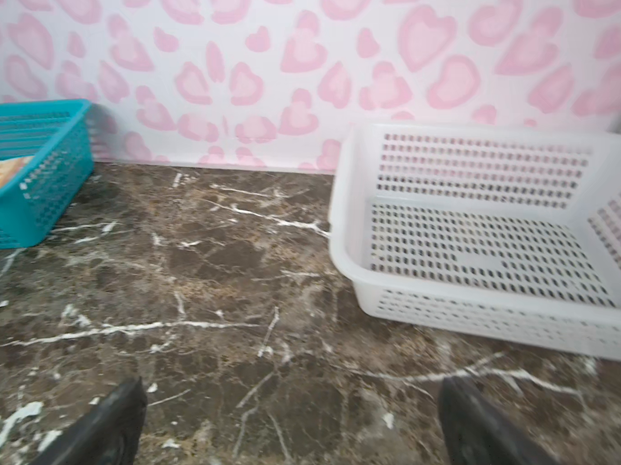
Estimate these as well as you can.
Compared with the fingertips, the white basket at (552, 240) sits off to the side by 13.3 in to the right.
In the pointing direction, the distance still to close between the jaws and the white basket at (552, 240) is 10.6 in.
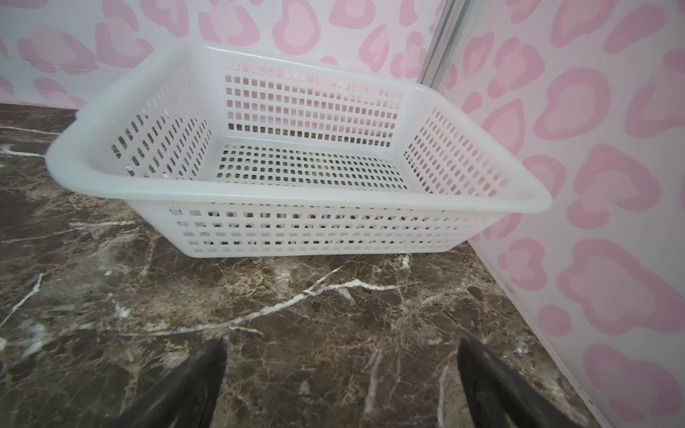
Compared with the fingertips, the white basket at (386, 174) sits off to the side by 2.9 in to the right.
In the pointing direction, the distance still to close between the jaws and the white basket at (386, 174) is 11.2 in.
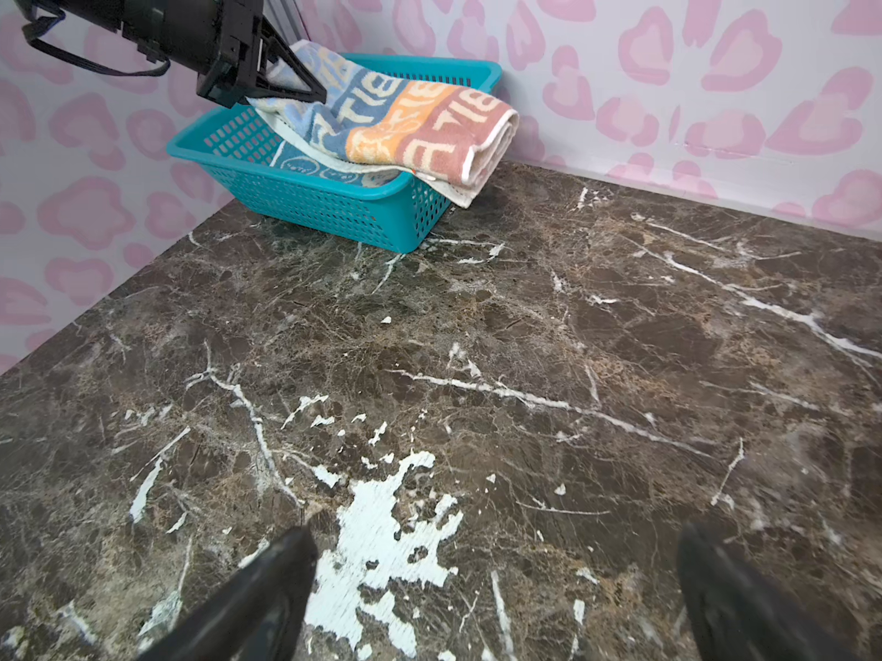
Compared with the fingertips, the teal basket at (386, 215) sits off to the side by 4.0 in to the left.
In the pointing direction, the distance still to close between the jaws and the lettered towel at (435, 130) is 13.5 in.
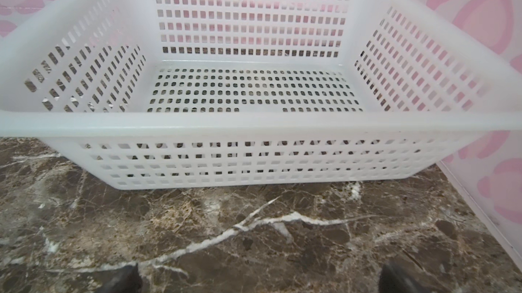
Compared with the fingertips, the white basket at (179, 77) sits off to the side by 3.8 in to the left.
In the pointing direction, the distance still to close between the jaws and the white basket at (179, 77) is 9.8 in.
